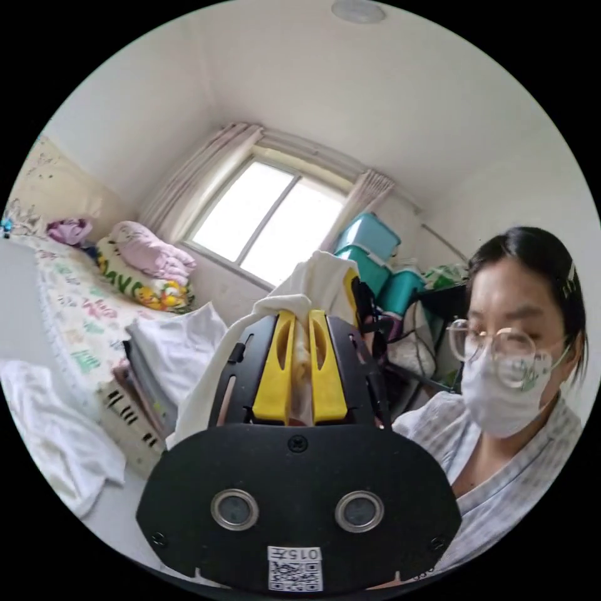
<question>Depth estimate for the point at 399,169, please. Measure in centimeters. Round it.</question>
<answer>163 cm.</answer>
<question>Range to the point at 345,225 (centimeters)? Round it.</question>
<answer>164 cm.</answer>
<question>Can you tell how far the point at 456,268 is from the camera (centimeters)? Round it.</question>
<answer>78 cm.</answer>
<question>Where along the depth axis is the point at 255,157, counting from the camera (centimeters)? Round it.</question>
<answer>197 cm.</answer>
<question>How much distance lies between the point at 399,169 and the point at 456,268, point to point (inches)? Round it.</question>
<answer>70 in.</answer>
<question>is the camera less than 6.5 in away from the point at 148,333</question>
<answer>No.</answer>
